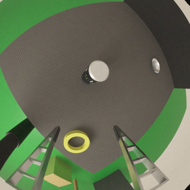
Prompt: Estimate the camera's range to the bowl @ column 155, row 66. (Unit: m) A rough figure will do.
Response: 0.44 m

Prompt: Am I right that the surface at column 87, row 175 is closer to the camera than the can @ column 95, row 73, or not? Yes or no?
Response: no

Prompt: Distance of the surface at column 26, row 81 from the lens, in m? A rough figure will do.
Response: 0.25 m

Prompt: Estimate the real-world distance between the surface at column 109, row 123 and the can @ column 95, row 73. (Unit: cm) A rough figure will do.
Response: 25 cm

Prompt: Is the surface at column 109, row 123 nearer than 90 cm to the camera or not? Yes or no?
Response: yes

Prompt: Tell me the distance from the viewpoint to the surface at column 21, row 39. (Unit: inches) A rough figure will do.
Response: 9 in

